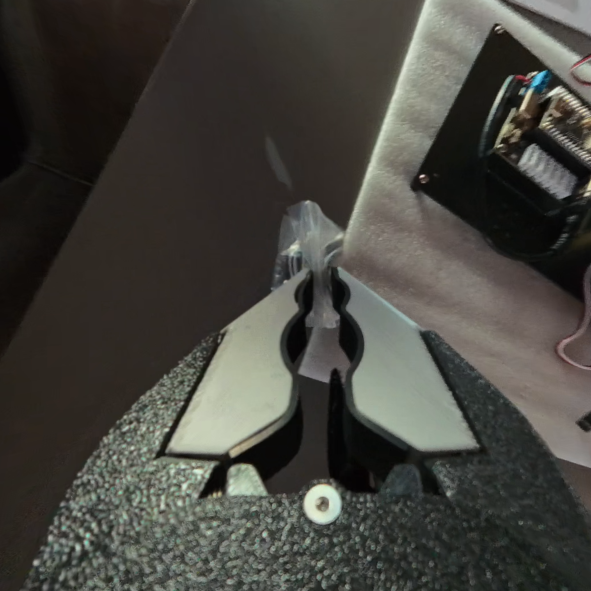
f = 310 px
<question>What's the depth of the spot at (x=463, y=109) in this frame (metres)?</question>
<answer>0.188 m</answer>
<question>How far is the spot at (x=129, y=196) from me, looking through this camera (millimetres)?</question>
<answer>168 mm</answer>
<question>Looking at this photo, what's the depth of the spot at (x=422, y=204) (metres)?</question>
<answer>0.187 m</answer>
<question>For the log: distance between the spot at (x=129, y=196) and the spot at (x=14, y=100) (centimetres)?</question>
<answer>17.7 cm</answer>
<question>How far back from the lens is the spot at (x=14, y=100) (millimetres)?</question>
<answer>257 mm</answer>
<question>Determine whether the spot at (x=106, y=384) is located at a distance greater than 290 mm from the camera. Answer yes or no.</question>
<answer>No</answer>
